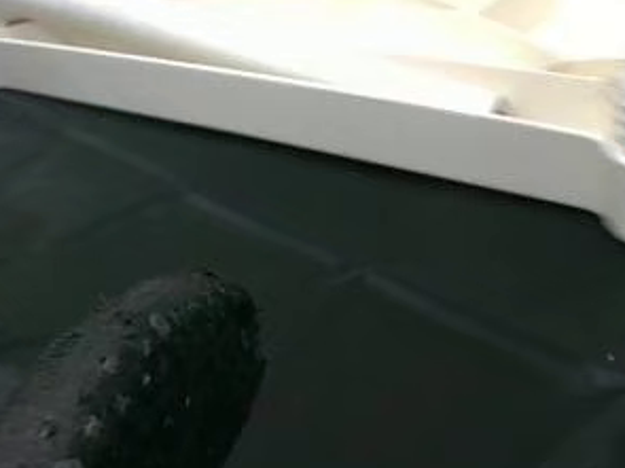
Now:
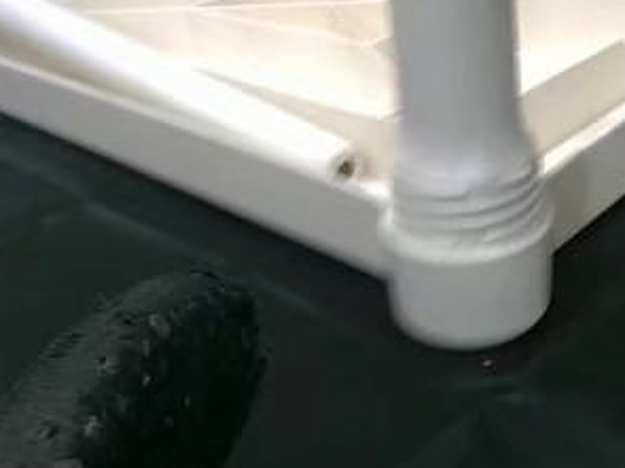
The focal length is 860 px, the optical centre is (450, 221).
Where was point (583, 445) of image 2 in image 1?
out of view
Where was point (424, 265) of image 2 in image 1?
moved
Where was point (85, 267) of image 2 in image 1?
[197, 262]
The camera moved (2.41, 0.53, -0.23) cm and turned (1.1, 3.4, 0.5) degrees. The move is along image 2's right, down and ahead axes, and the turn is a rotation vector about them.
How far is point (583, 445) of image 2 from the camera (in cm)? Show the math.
In image 1: out of view, so can't triangulate
Estimated depth ≈ 24.4 cm
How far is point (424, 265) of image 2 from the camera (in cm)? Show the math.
In image 1: it moved, so can't triangulate
Estimated depth ≈ 27.7 cm
